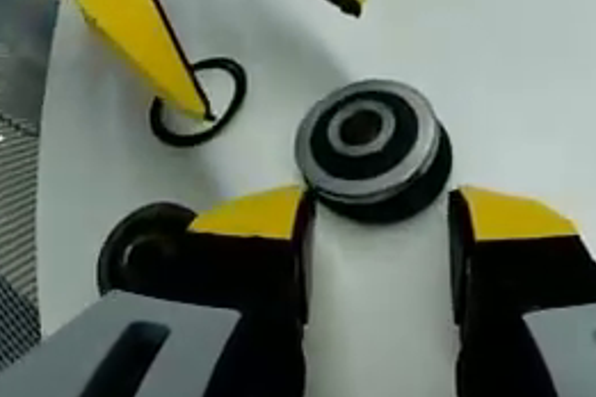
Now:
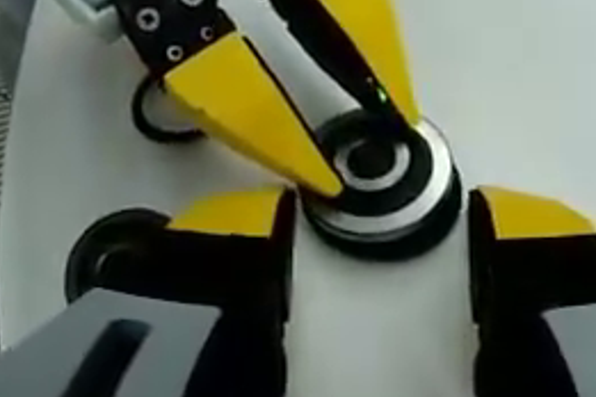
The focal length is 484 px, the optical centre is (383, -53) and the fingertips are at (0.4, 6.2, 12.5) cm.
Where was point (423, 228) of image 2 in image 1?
[410, 188]
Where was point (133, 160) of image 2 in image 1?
[154, 164]
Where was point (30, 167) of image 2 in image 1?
[60, 176]
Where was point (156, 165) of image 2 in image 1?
[176, 168]
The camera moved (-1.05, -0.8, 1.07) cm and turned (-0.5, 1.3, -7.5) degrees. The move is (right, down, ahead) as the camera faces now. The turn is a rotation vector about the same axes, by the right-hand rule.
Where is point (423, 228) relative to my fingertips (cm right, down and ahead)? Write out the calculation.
Match in image 1: (410, 188)
Lens distortion: too large to triangulate
Estimated depth ~ 10.8 cm
Right of the camera ~ 1.0 cm
Down from the camera ~ 7.2 cm
Offset = (right, down, depth) - fingertips = (1.0, 7.2, 10.8) - (0.4, 6.2, 12.5) = (0.6, 1.0, -1.7) cm
If I closed now, would that point be between the fingertips? yes
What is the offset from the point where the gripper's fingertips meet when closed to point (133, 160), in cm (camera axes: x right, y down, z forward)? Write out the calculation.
Match in image 1: (154, 164)
Lens distortion: too large to triangulate
Estimated depth ~ 14.2 cm
Right of the camera ~ -8.8 cm
Down from the camera ~ 7.5 cm
Offset = (right, down, depth) - fingertips = (-8.8, 7.5, 14.2) - (0.4, 6.2, 12.5) = (-9.2, 1.3, 1.7) cm
If I closed now, would that point be between the fingertips? no
